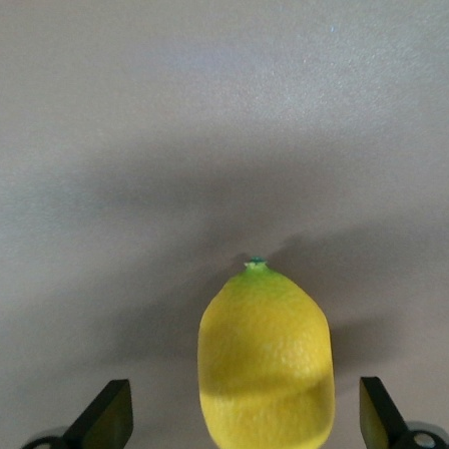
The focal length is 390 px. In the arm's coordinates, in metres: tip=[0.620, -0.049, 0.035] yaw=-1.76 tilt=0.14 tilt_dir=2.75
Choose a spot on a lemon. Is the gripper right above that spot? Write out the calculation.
Lemon: pixel (267, 366)
Going straight down, the gripper lands at: (246, 383)
Gap right in the image ≈ 0.009 m
Gap up in the image ≈ 0.019 m
Image right, in the arm's axes = (cos(yaw), sin(yaw)) = (cos(-1.76), sin(-1.76)) = (-0.188, -0.982)
Image up, in the arm's axes = (-sin(yaw), cos(yaw)) = (0.982, -0.188)
Move = gap right * image right + gap up * image up = 0.009 * (-0.188, -0.982) + 0.019 * (0.982, -0.188) = (0.017, -0.012) m
Goal = tip + move = (0.620, -0.049) + (0.017, -0.012) = (0.637, -0.061) m
Length of the move = sqrt(0.017^2 + (-0.012)^2) = 0.021 m
Lined up (within 0.02 m)? 0.021 >= 0.02, so no
